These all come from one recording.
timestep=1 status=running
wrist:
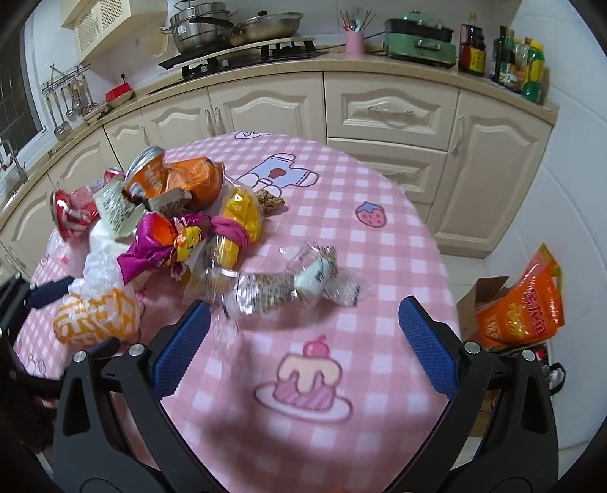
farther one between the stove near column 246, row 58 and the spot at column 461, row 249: spot at column 461, row 249
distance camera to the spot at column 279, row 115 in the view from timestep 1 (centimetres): 68.6
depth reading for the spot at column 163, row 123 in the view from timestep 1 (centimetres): 77.8
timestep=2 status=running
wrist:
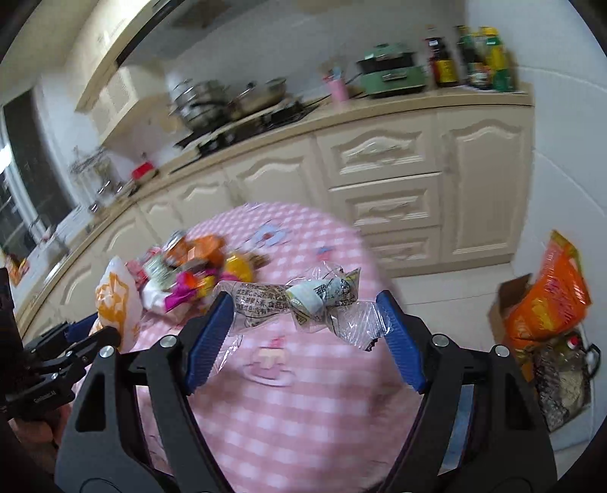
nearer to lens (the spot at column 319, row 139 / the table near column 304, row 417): table near column 304, row 417
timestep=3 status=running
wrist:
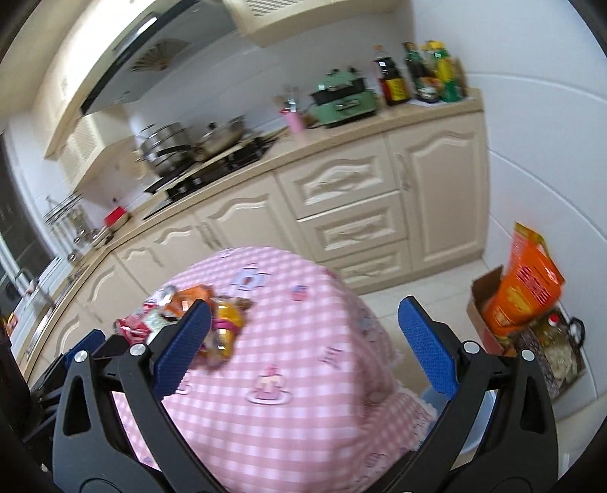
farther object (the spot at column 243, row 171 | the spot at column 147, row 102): spot at column 147, row 102
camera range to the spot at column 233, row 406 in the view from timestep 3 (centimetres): 20.6
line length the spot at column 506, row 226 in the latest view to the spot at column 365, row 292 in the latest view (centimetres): 73.5
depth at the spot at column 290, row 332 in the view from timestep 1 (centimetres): 13.4
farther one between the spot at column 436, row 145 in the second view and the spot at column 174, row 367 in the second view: spot at column 436, row 145 in the second view
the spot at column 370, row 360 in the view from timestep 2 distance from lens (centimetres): 16.1
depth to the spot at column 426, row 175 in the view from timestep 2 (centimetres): 70.3
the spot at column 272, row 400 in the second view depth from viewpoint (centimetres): 15.6
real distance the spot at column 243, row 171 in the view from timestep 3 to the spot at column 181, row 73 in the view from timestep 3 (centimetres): 94.9
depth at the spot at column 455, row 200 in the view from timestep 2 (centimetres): 72.4
